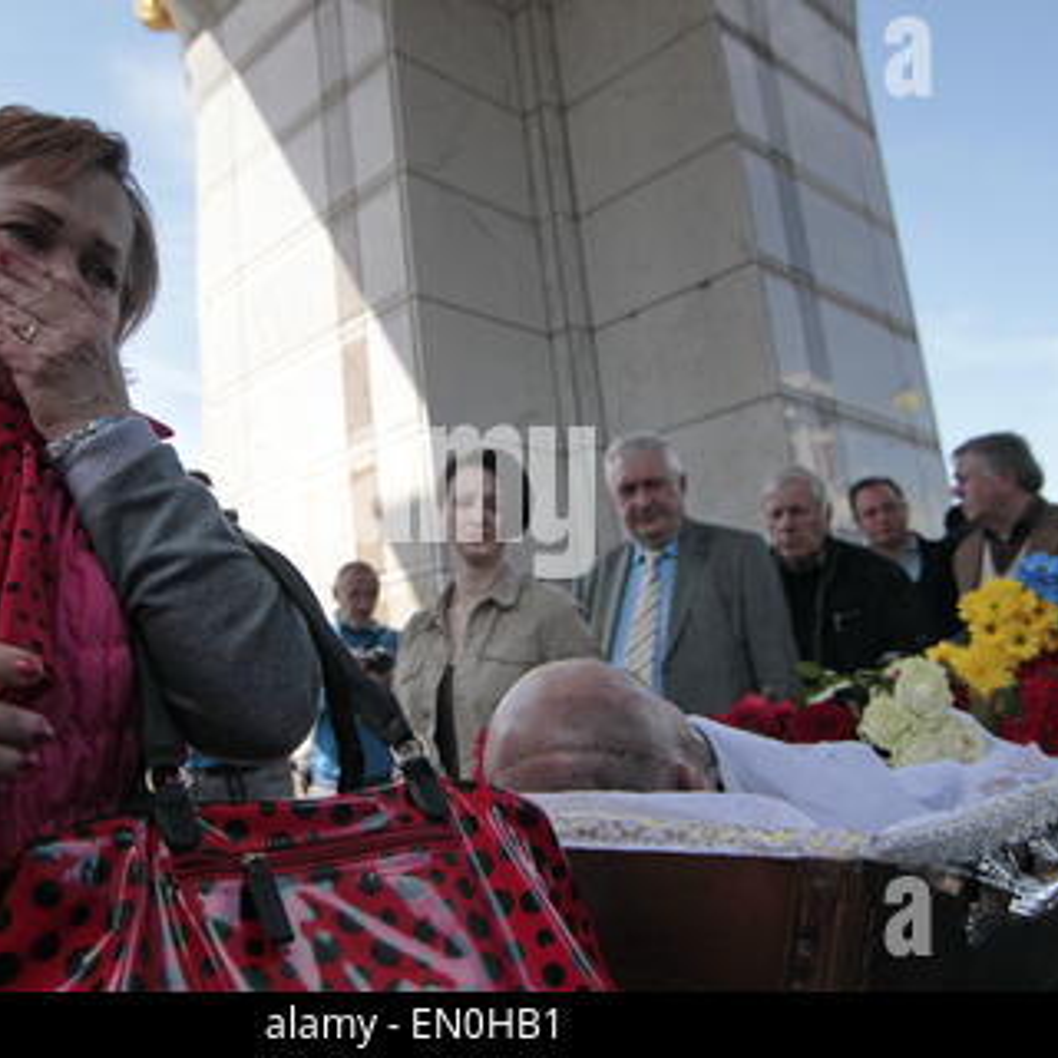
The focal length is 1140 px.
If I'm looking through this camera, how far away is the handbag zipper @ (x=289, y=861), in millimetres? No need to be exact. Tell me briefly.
Its depth is about 777 mm.

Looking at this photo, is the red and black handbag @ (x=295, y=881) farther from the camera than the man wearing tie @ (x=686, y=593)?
No

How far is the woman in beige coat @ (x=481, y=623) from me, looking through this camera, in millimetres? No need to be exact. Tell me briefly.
Maybe 2336 mm.

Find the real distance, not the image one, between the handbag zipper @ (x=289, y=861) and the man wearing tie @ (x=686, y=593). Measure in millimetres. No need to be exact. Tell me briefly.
Roughly 1768 mm in a straight line.

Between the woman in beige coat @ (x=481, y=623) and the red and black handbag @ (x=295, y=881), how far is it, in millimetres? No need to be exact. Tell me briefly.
The distance is about 1581 mm.

